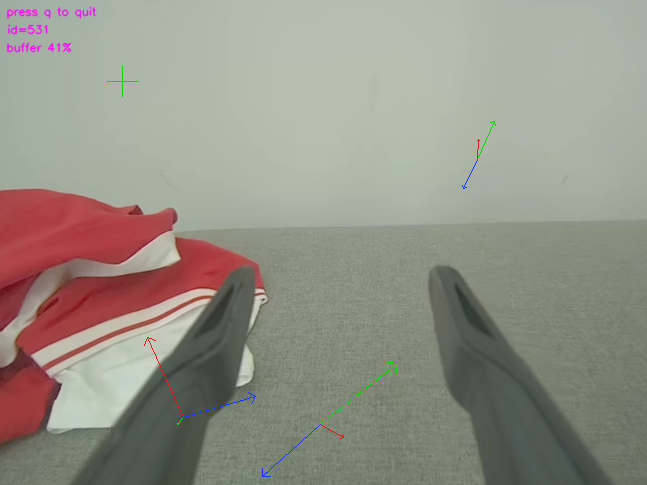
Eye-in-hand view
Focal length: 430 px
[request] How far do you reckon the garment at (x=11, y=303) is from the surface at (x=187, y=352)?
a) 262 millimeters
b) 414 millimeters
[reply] a) 262 millimeters
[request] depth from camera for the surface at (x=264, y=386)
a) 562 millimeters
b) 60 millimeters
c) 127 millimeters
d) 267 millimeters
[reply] d) 267 millimeters
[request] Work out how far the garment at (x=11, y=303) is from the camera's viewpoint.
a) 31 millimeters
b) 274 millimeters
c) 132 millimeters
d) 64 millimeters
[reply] b) 274 millimeters
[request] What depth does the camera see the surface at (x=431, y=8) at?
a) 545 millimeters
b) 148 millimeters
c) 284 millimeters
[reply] a) 545 millimeters
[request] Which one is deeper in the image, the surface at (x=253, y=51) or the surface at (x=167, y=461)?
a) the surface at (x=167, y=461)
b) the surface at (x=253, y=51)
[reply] b) the surface at (x=253, y=51)
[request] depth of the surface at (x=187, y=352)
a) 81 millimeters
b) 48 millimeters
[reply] a) 81 millimeters
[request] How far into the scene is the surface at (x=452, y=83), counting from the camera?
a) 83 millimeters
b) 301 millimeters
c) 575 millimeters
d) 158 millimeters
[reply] c) 575 millimeters
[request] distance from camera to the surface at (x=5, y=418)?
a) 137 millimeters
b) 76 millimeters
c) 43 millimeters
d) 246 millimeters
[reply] d) 246 millimeters
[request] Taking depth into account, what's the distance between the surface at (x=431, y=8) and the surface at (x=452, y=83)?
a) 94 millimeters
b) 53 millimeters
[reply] a) 94 millimeters
